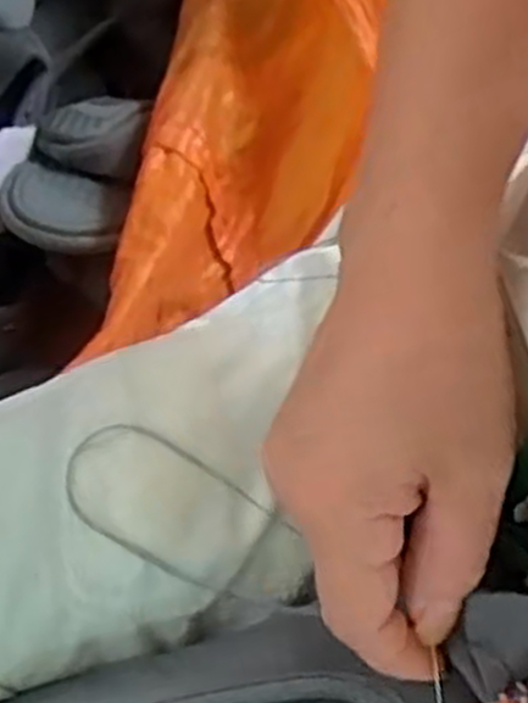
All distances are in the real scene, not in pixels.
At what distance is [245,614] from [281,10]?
0.602m

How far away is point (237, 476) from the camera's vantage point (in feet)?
1.198

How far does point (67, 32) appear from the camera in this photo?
89.3 cm

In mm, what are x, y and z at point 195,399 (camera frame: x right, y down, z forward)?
(-27, 19, 379)

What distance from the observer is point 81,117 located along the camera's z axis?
753 mm

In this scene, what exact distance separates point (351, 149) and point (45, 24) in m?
0.296

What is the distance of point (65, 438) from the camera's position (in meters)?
0.369

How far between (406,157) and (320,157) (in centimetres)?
55.2

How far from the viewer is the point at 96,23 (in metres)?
0.909

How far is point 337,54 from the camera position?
852 mm

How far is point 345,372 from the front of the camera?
11.61 inches

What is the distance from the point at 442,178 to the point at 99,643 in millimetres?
205

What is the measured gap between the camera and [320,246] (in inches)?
18.28

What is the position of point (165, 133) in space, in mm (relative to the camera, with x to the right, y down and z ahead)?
(-74, -161, 729)

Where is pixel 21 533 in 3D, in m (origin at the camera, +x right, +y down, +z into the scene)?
(-0.088, 0.066, 0.344)

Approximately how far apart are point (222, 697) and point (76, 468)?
0.325 ft

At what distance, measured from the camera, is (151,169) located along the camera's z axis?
2.322 feet

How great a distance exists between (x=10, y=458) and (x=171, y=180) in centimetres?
37.2
